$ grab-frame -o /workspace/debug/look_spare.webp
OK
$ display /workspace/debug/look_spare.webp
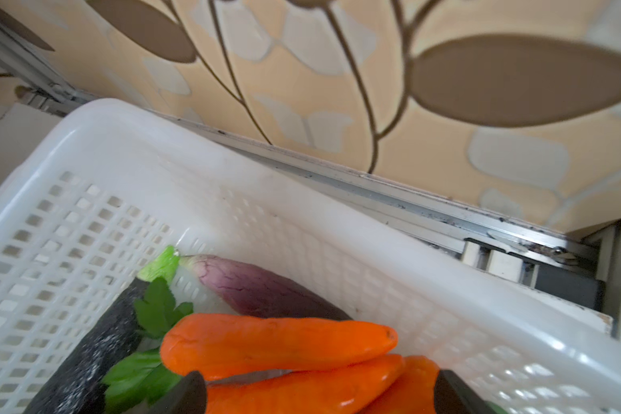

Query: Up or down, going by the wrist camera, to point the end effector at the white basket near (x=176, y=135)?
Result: Per the wrist feed, pointing the jaws at the white basket near (x=176, y=135) needs a move up.
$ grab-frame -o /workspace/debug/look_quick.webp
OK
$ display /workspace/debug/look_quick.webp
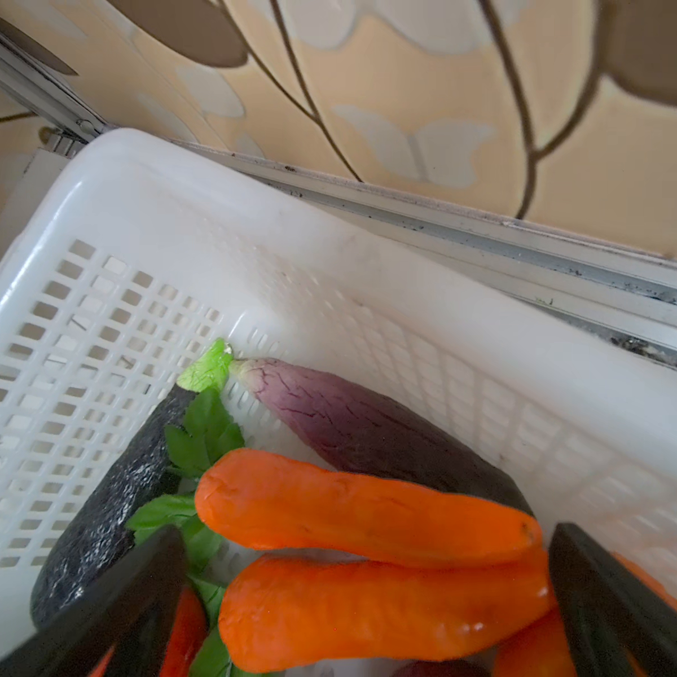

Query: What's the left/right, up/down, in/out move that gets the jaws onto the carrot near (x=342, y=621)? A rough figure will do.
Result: Seen from the gripper's frame, the fingertips reach the carrot near (x=342, y=621) by moving 1 centimeter to the left, 4 centimeters down and 1 centimeter forward.
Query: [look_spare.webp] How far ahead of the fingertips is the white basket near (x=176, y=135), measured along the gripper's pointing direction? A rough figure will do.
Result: The approach-axis offset between the TCP and the white basket near (x=176, y=135) is 8 centimeters.
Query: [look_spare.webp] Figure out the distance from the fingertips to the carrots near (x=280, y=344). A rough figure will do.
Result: Measured at the fingertips, my distance to the carrots near (x=280, y=344) is 4 centimeters.
